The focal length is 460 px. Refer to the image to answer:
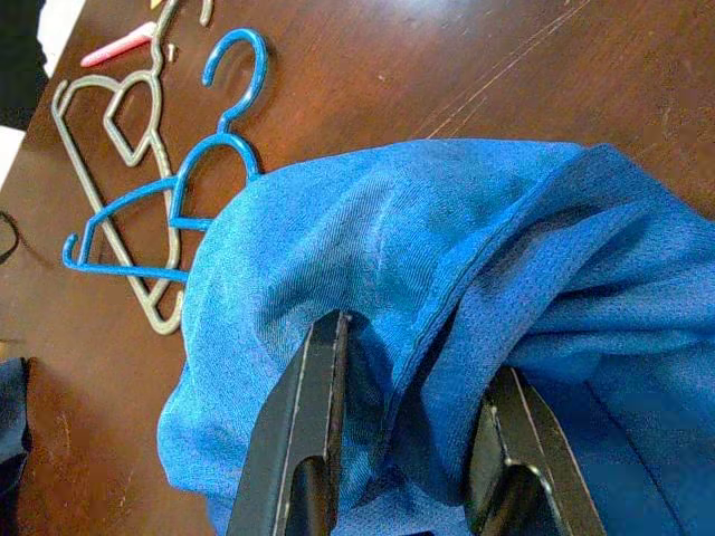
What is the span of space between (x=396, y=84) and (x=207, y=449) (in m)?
0.165

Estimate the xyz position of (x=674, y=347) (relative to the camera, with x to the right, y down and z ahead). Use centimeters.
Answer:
(6.1, 1.6, 8.8)

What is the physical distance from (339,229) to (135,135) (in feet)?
0.994

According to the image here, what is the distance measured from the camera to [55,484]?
0.368m

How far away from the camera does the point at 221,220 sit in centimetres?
14.2

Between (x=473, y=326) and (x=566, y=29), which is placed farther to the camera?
(x=566, y=29)

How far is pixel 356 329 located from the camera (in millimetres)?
101

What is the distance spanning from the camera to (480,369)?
77mm

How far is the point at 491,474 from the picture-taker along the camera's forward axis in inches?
2.83

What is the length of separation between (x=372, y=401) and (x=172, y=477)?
76 millimetres

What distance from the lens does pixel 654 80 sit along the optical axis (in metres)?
0.142

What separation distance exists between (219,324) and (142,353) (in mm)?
221

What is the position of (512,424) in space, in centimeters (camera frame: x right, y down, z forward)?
(2.4, 2.5, 7.2)

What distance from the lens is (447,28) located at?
0.627 feet

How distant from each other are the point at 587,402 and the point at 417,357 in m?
0.045

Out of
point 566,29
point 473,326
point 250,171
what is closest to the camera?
point 473,326

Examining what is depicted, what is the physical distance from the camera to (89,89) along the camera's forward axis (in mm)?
397

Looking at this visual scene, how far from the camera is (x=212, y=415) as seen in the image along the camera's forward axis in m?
0.120

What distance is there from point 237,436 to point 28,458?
1.318ft

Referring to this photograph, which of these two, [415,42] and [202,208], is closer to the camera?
[415,42]

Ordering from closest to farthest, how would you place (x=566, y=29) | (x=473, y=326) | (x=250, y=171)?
(x=473, y=326)
(x=566, y=29)
(x=250, y=171)

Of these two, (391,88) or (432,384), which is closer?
(432,384)

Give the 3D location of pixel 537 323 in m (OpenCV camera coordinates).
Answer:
(0.034, 0.011, 0.087)
